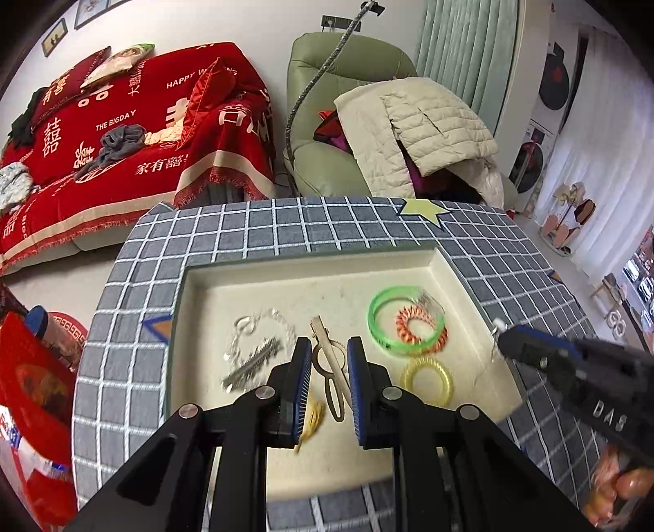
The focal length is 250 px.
Question: How far back from the lens is pixel 444,213?
A. 0.144 metres
B. 0.423 metres
C. 0.246 metres
D. 0.725 metres
Answer: B. 0.423 metres

Question: How far would I have to move to get from pixel 413,351 to pixel 288,100 in a straight line?
A. 2.245 metres
B. 1.154 metres
C. 0.593 metres
D. 4.367 metres
Answer: B. 1.154 metres

Question: Can you measure pixel 210,444 to pixel 444,213?
A. 0.234 metres
B. 0.472 metres
C. 0.116 metres
Answer: B. 0.472 metres

Question: What distance is pixel 473,157 from the camera at?
A. 0.533 metres
B. 3.614 metres
C. 1.009 metres
D. 1.910 metres
Answer: A. 0.533 metres

Question: Give me the depth of pixel 210,444.
A. 0.107 metres
B. 0.063 metres
C. 0.180 metres
Answer: B. 0.063 metres

Question: Give the depth of pixel 146,150 relative to the camera.
A. 1.148 metres
B. 0.790 metres
Answer: B. 0.790 metres

Question: Determine whether pixel 413,351 or pixel 316,85 is closer to the camera.
A. pixel 413,351
B. pixel 316,85
Answer: A. pixel 413,351

